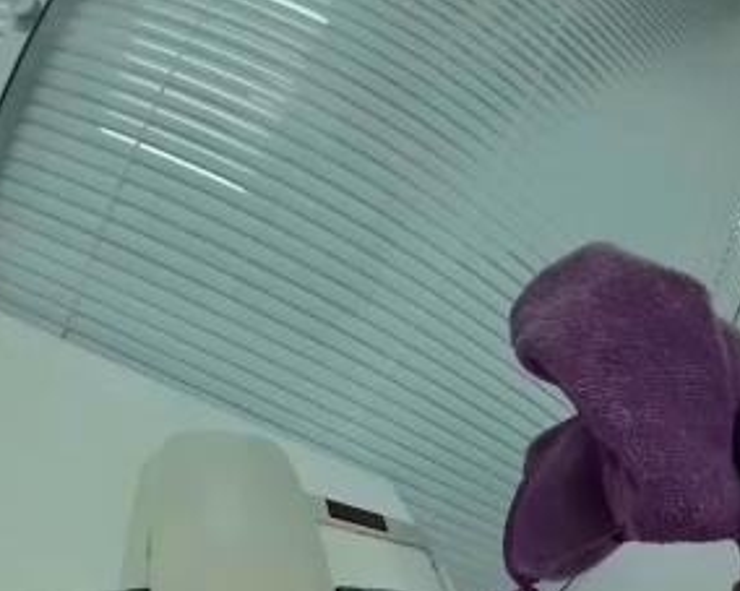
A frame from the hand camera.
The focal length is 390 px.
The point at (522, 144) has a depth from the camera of 51.2 cm.
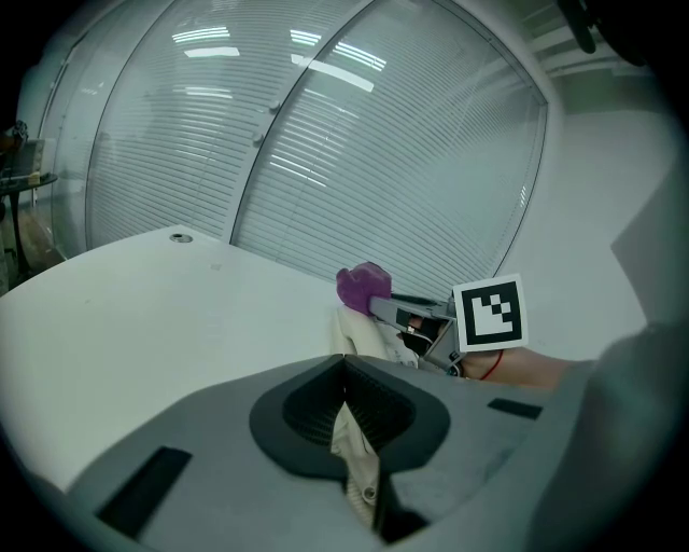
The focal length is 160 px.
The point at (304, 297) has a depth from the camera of 39.2 cm.
